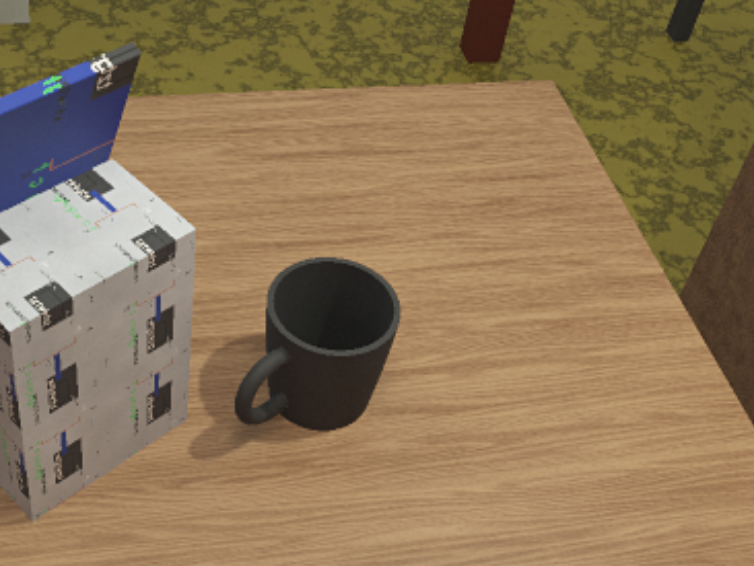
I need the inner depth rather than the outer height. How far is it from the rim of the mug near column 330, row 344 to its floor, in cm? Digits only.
7.3
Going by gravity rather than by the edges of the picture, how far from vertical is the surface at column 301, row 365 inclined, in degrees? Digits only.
4
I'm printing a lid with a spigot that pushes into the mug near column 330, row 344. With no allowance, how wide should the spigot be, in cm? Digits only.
6.8
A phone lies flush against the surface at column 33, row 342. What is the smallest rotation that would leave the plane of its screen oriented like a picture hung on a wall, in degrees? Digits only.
0
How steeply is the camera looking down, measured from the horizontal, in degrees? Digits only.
45
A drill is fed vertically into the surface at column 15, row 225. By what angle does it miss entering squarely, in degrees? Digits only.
0
